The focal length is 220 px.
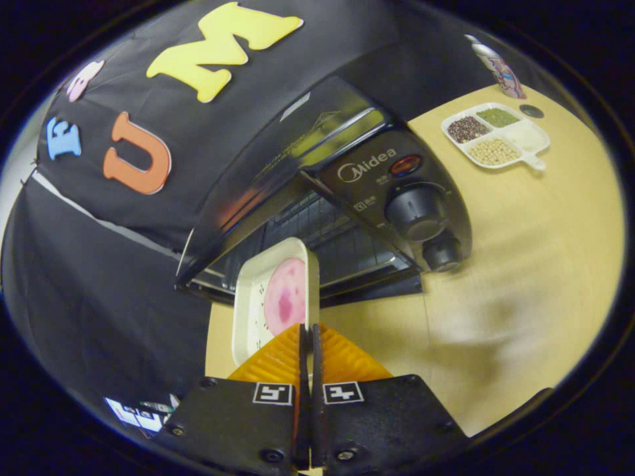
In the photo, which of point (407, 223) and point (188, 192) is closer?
point (407, 223)

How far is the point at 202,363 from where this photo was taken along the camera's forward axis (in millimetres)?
854

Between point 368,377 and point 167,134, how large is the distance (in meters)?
0.672

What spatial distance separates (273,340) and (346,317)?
0.189 metres

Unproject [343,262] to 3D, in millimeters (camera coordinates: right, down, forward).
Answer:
(34, 36, 275)

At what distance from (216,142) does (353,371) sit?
1.930ft

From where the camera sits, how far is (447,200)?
4.54 inches

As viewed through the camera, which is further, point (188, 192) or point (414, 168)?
point (188, 192)

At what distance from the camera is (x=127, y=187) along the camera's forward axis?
0.483m

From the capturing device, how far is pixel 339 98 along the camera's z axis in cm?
12.7

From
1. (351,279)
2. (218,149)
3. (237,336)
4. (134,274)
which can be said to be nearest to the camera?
(237,336)

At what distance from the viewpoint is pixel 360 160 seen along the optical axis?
0.311 ft

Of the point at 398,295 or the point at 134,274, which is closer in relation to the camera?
the point at 398,295

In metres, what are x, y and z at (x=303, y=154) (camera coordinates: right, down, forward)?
(-0.007, -0.053, 0.112)

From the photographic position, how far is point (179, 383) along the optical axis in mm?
677

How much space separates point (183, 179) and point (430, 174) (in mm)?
647

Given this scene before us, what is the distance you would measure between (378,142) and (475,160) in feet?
0.796

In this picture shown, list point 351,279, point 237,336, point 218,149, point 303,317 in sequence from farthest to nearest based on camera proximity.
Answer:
point 218,149 > point 351,279 > point 237,336 > point 303,317

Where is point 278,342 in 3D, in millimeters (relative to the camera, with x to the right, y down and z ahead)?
(-22, 71, 112)

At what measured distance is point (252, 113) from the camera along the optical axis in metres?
0.402

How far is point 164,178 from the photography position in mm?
508

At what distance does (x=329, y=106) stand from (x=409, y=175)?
8.9cm

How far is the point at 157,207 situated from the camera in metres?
0.572
